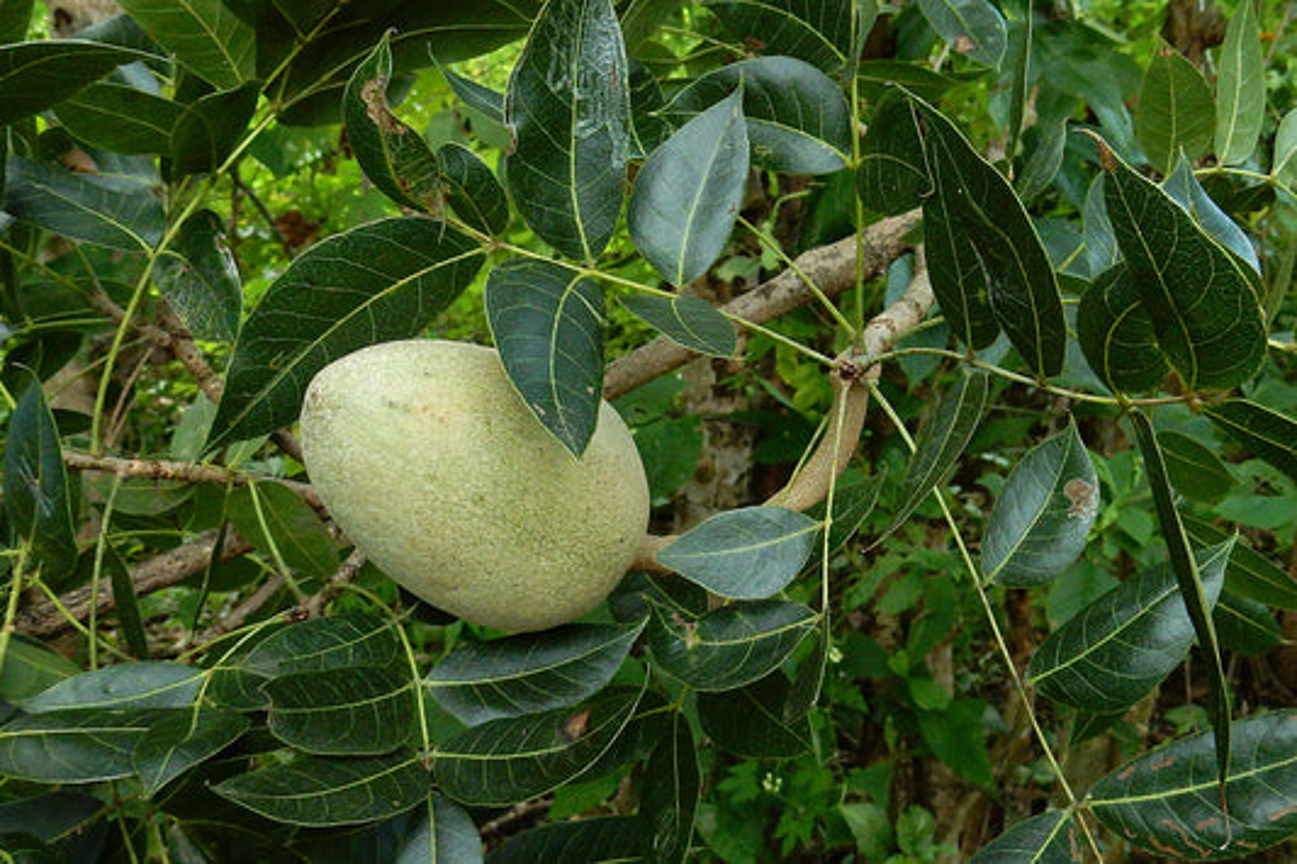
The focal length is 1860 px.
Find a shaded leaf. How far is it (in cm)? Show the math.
Pixel: (998, 247)
Edges: (923, 103), (1059, 371)
Size in the image = sqrt((1059 - 923)^2 + (371 - 103)^2) = 301 px
Physical size: about 8.2 cm
Distance from the camera = focal length * physical size / size in the image = 1860 * 8.2 / 301 = 50.7 cm
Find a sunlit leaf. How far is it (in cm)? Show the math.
Pixel: (339, 312)
Edges: (212, 424), (451, 229)
Size in the image = sqrt((451 - 212)^2 + (424 - 229)^2) = 308 px
Physical size: about 9.7 cm
Distance from the camera = focal length * physical size / size in the image = 1860 * 9.7 / 308 = 58.6 cm
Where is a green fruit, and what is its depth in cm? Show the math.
Pixel: (470, 485)
Edges: (307, 390), (621, 573)
Size in the image = sqrt((621 - 307)^2 + (573 - 390)^2) = 363 px
Physical size: about 11.5 cm
Distance from the camera = focal length * physical size / size in the image = 1860 * 11.5 / 363 = 58.9 cm
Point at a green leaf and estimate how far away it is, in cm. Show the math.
Pixel: (1188, 587)
Edges: (1140, 412), (1222, 782)
Size in the image = sqrt((1222 - 1140)^2 + (782 - 412)^2) = 379 px
Physical size: about 9.7 cm
Distance from the camera = focal length * physical size / size in the image = 1860 * 9.7 / 379 = 47.6 cm
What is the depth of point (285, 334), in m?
0.58
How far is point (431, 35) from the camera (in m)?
0.65
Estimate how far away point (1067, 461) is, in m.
0.60
